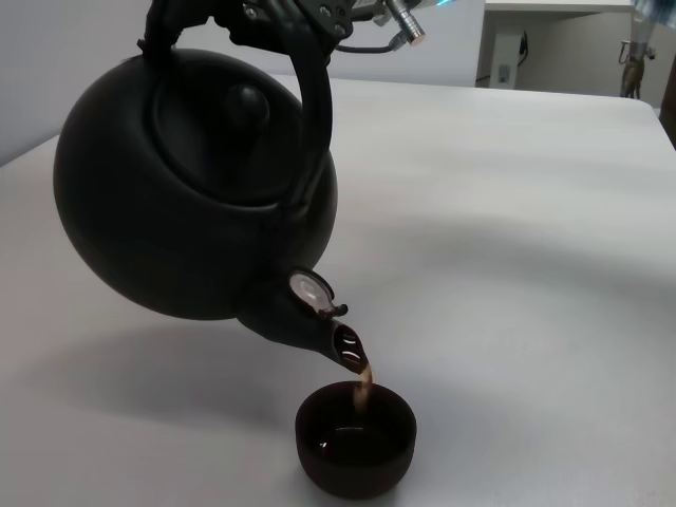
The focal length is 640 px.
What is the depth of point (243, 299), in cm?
26.8
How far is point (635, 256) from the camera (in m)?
0.450
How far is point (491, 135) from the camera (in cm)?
65.6
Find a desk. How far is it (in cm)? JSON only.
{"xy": [507, 180], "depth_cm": 56.2}
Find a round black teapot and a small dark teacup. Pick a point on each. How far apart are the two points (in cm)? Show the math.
Round black teapot: pixel (194, 190), depth ≈ 25.3 cm
Small dark teacup: pixel (355, 438), depth ≈ 29.6 cm
Offset across the image ≈ 12.7 cm
Depth offset = 29.6 − 25.3 = 4.3 cm
Straight-line distance = √(offset across the image² + depth offset²) = √(12.7² + 4.3²) = 13.4 cm
